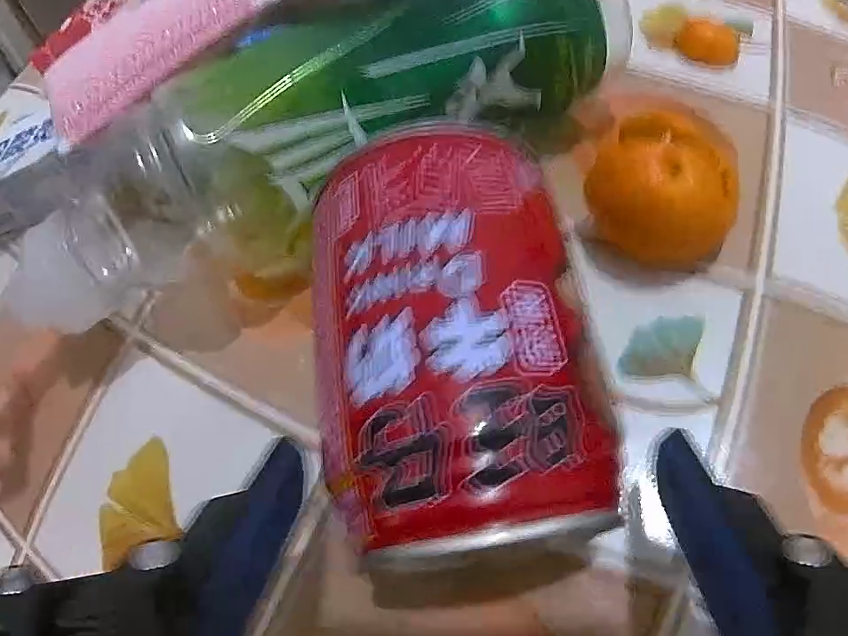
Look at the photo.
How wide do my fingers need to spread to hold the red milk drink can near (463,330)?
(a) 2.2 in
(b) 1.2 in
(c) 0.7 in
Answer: (a)
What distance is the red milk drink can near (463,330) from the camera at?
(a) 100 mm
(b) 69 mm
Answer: (a)
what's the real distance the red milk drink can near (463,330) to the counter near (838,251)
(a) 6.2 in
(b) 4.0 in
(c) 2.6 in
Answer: (a)
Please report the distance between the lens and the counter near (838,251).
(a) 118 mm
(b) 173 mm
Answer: (b)
